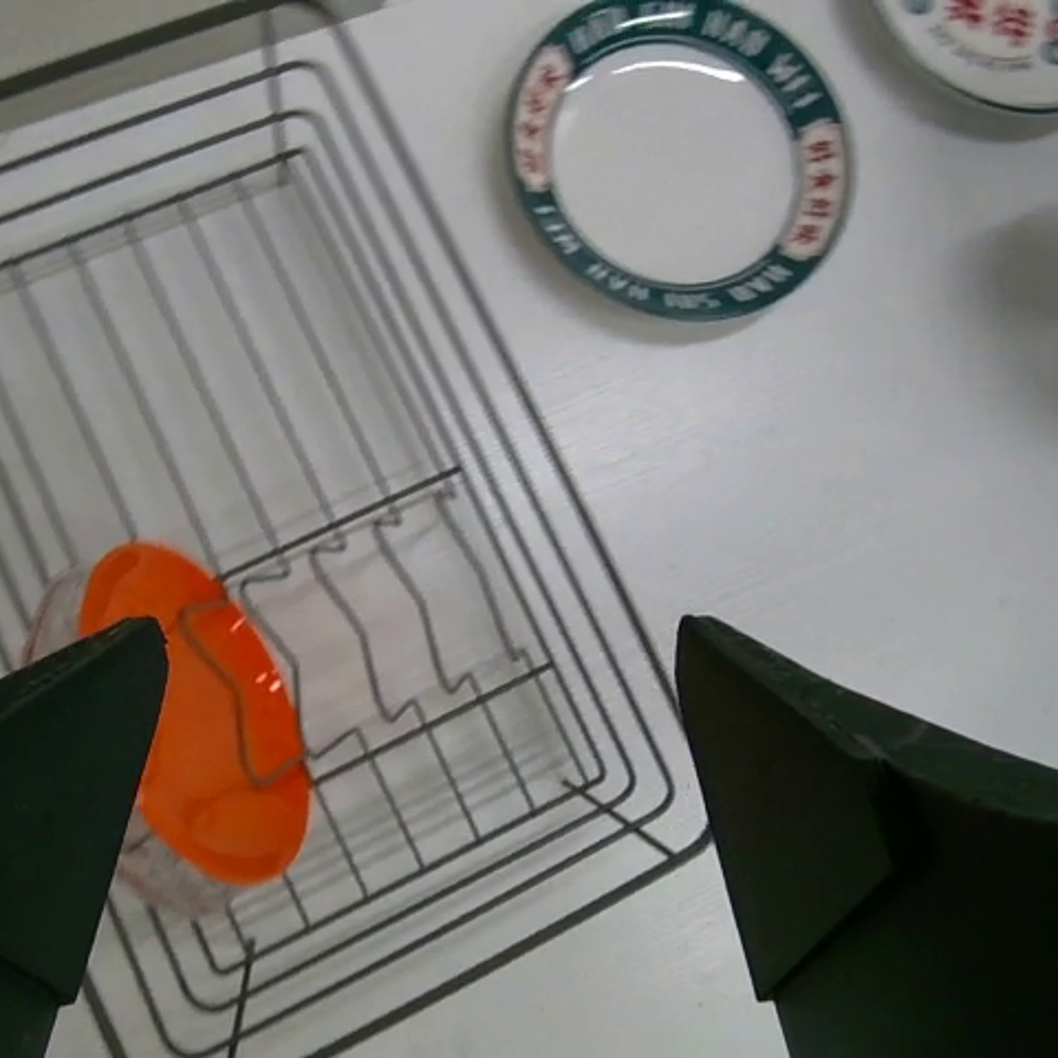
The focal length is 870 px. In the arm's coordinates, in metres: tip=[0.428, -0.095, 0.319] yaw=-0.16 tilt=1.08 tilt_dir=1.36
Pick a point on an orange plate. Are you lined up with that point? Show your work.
Orange plate: at (228, 803)
Going straight down, the gripper lands at: (381, 679)
Error right in the image ≈ -0.062 m
Error up in the image ≈ -0.050 m
Image right, in the arm's axes = (cos(yaw), sin(yaw)) = (cos(-0.16), sin(-0.16)) = (0.987, -0.159)
Image up, in the arm's axes = (-sin(yaw), cos(yaw)) = (0.159, 0.987)
Move = error right · image right + error up · image up = -0.062 · (0.987, -0.159) + (-0.050) · (0.159, 0.987) = (-0.069, -0.039) m
New position = tip + move = (0.428, -0.095) + (-0.069, -0.039) = (0.359, -0.134) m
Distance to move = √((-0.069)² + (-0.039)²) = 0.079 m
Lined up (within 0.02 m)? 0.079 ≥ 0.02, so no
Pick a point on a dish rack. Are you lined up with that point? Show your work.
Dish rack: at (179, 314)
Going straight down, the gripper lands at: (381, 679)
Error right in the image ≈ -0.108 m
Error up in the image ≈ 0.190 m
Image right, in the arm's axes = (cos(yaw), sin(yaw)) = (cos(-0.16), sin(-0.16)) = (0.987, -0.159)
Image up, in the arm's axes = (-sin(yaw), cos(yaw)) = (0.159, 0.987)
Move = error right · image right + error up · image up = -0.108 · (0.987, -0.159) + 0.190 · (0.159, 0.987) = (-0.076, 0.205) m
New position = tip + move = (0.428, -0.095) + (-0.076, 0.205) = (0.352, 0.110) m
Distance to move = √((-0.076)² + 0.205²) = 0.219 m
Lined up (within 0.02 m)? 0.219 ≥ 0.02, so no
